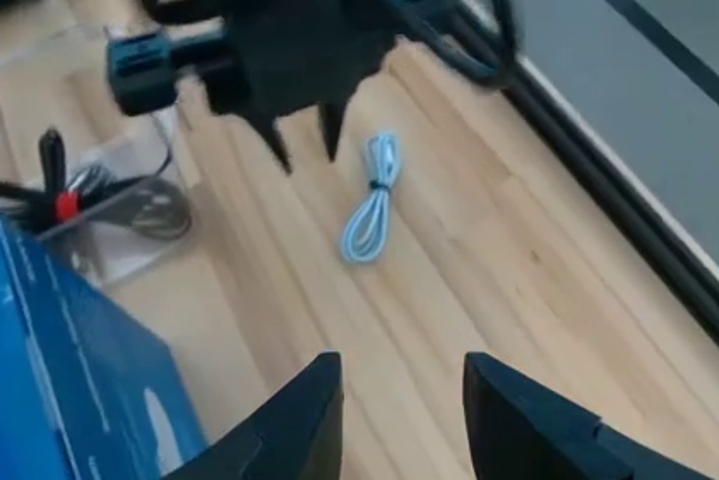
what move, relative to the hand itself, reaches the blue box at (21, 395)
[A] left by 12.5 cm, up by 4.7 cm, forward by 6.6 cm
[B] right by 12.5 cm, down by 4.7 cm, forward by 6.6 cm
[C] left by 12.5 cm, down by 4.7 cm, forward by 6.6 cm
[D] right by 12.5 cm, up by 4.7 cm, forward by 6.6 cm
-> [C] left by 12.5 cm, down by 4.7 cm, forward by 6.6 cm
